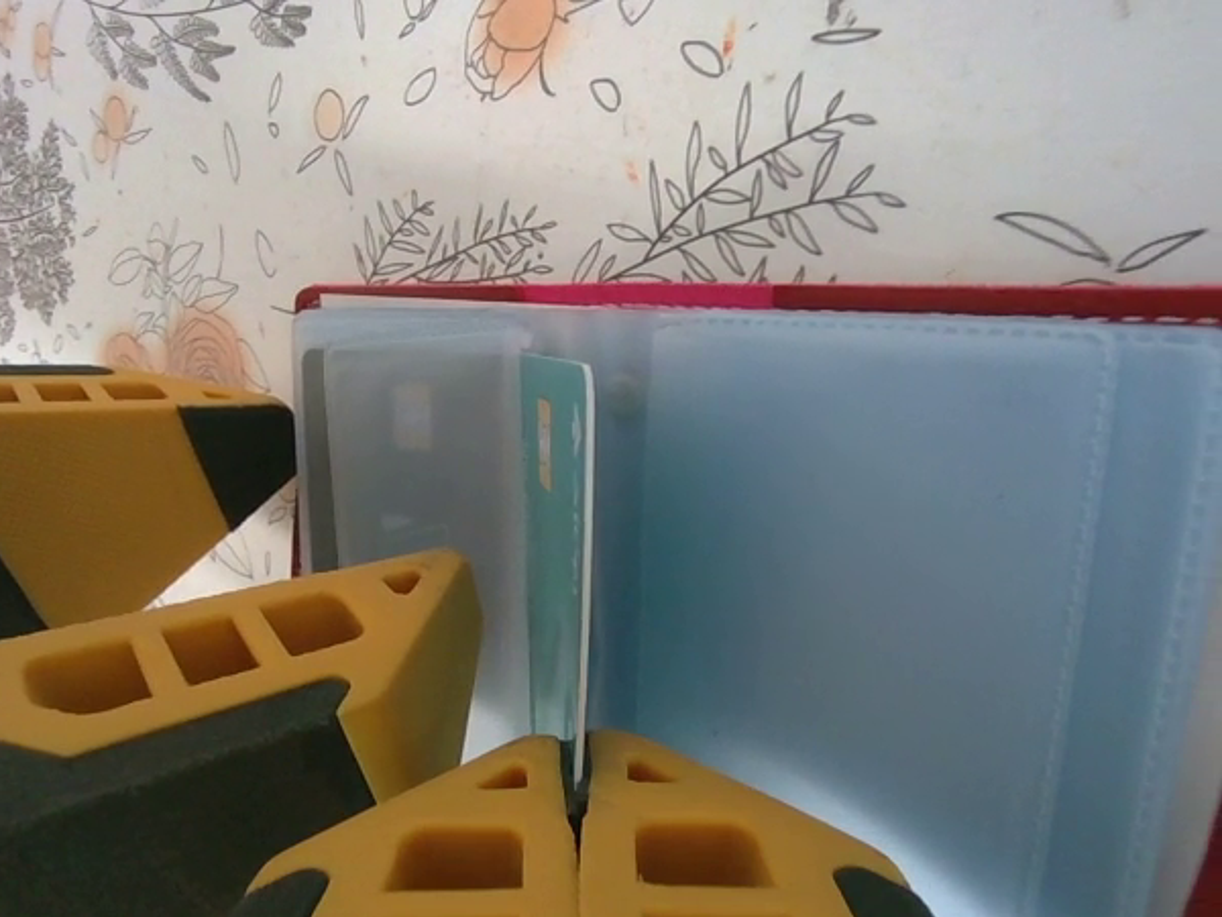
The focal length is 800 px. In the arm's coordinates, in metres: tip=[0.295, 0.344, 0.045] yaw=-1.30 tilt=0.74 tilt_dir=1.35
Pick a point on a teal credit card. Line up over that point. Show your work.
Teal credit card: pixel (557, 386)
Spot straight below the gripper: (689, 711)
Offset right in the picture ≈ -0.015 m
Offset up in the picture ≈ 0.046 m
Picture right, in the arm's axes = (cos(yaw), sin(yaw)) = (cos(-1.30), sin(-1.30)) = (0.267, -0.964)
Picture up, in the arm's axes = (-sin(yaw), cos(yaw)) = (0.964, 0.267)
Move = offset right × picture right + offset up × picture up = -0.015 × (0.267, -0.964) + 0.046 × (0.964, 0.267) = (0.040, 0.027) m
Goal = tip + move = (0.295, 0.344) + (0.040, 0.027) = (0.335, 0.371) m
Distance to move = √(0.040² + 0.027²) = 0.048 m
Lined up before the move (within 0.02 m)? 0.048 ≥ 0.02, so no
